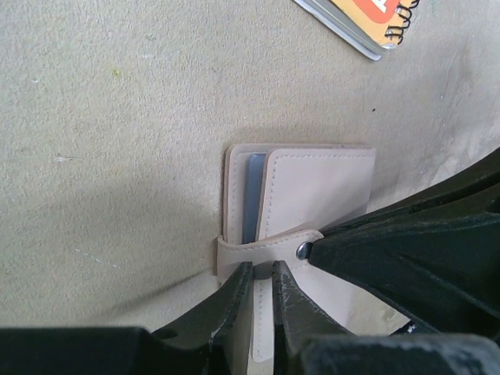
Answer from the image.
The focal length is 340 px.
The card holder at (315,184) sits 6.0 inches from the camera.
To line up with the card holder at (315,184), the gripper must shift right.
